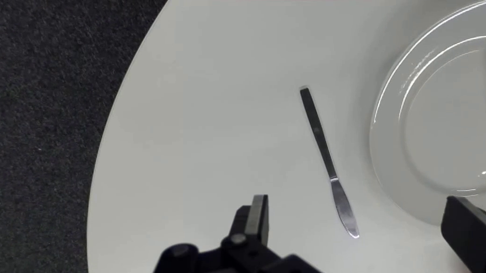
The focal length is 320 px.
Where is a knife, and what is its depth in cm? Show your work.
Location: (342, 203)
Edges: (301, 88), (354, 238)
Apparent size = sqrt((354 - 301)**2 + (238 - 88)**2) = 159 px
True size ~ 20.0 cm
Depth = focal length * true size / apparent size = 320 * 20.0 / 159 = 40.3 cm
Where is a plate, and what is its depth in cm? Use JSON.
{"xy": [438, 121], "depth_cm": 36.1}
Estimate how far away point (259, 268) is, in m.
0.098
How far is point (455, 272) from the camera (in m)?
0.434
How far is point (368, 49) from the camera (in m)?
0.336
